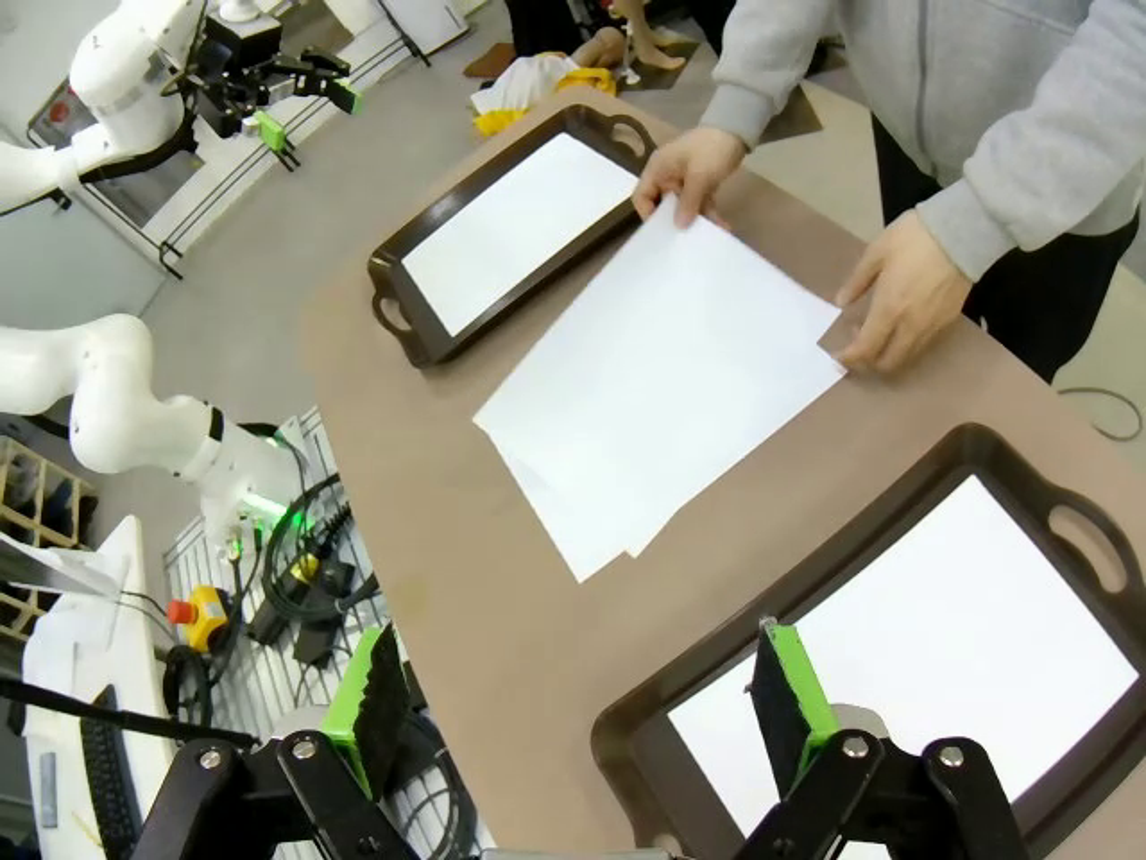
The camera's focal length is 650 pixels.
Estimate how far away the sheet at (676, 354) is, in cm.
63.4
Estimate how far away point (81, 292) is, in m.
3.375
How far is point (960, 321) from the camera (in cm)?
49.5
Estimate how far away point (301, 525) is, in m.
0.899
